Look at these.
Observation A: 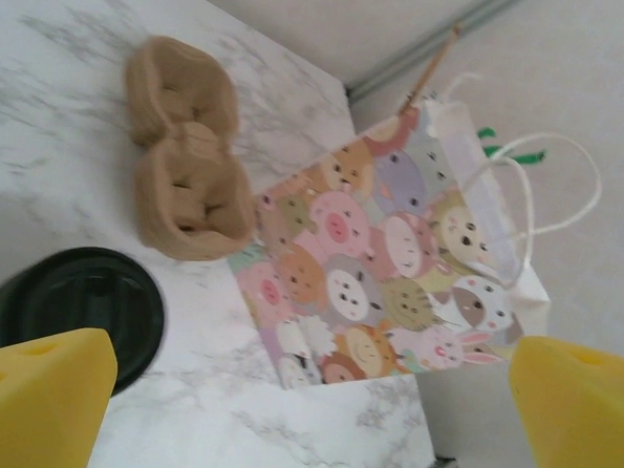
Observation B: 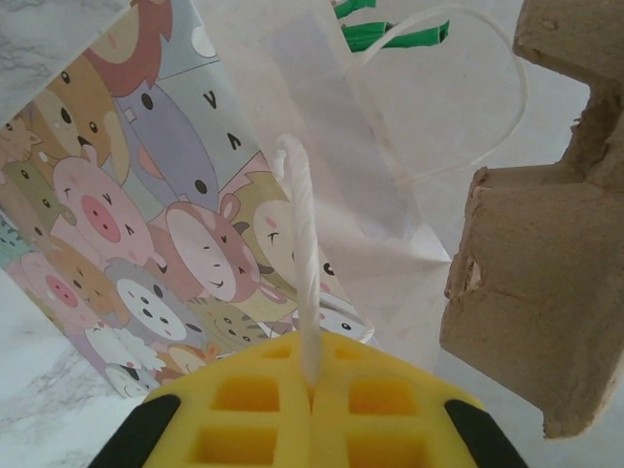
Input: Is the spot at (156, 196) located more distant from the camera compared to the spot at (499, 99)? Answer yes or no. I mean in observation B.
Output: No.
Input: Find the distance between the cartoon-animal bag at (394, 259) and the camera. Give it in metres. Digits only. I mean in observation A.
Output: 0.337
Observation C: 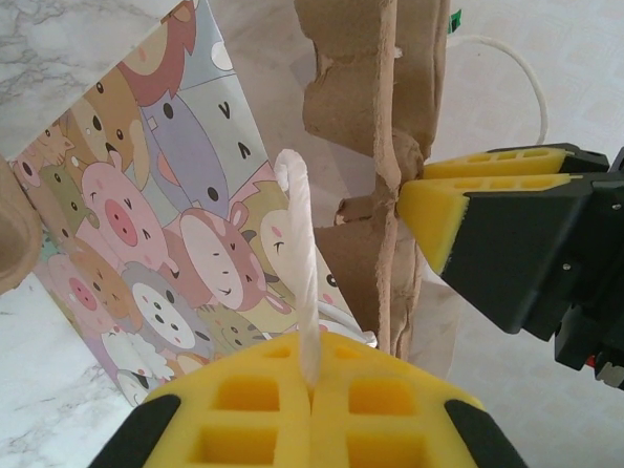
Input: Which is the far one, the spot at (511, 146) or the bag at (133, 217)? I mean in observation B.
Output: spot at (511, 146)
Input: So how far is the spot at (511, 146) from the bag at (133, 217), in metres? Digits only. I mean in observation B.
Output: 0.464
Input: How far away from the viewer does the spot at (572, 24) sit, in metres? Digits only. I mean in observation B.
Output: 0.111
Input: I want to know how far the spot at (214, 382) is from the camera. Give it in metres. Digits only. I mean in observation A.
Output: 0.397
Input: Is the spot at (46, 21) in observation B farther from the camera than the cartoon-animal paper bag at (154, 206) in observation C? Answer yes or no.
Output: Yes.
